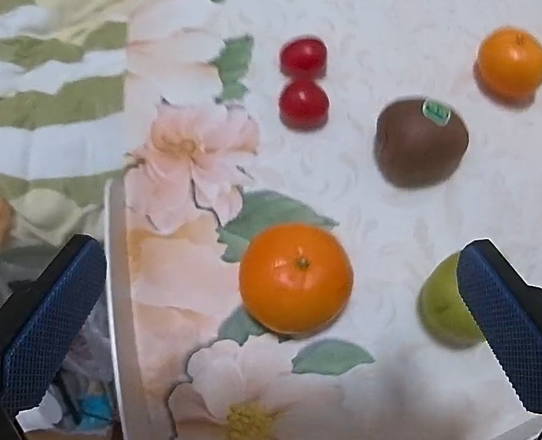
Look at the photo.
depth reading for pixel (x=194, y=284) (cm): 24.1
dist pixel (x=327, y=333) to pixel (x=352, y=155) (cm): 11.8
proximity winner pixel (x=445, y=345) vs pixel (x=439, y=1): pixel (x=445, y=345)
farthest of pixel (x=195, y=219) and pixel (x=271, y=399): pixel (x=195, y=219)
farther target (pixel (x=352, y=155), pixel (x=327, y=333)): pixel (x=352, y=155)
